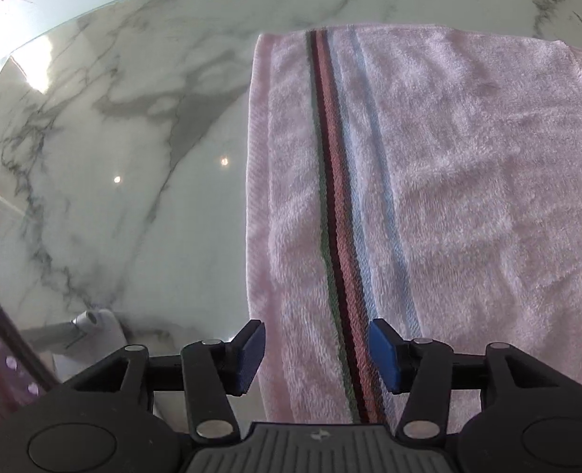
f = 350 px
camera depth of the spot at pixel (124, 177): 24 cm
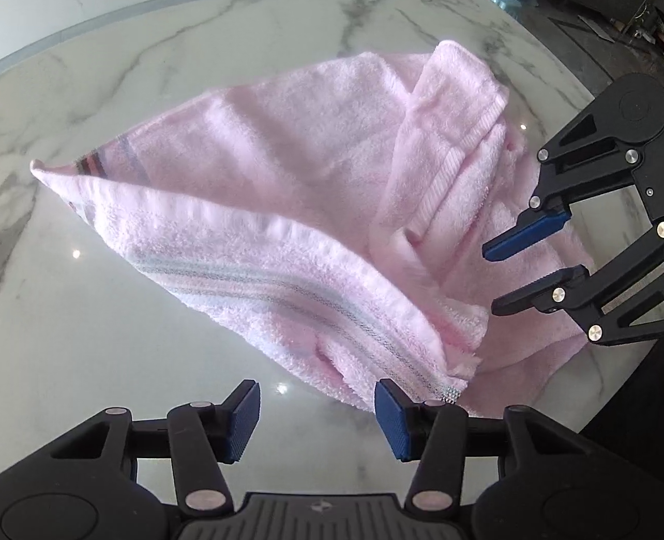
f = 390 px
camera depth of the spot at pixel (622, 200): 34 cm
